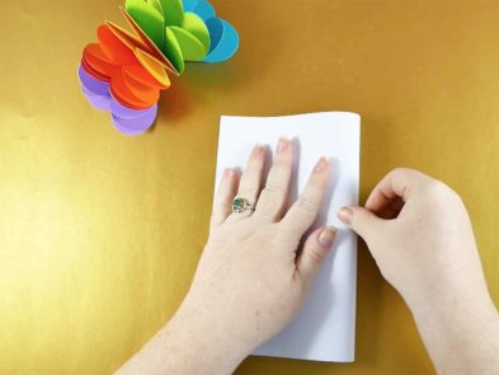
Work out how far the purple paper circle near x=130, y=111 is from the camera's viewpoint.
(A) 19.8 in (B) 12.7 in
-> A
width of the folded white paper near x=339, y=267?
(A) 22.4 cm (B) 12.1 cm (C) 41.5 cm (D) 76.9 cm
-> B
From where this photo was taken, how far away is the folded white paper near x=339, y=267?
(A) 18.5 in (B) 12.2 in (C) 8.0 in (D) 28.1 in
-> A
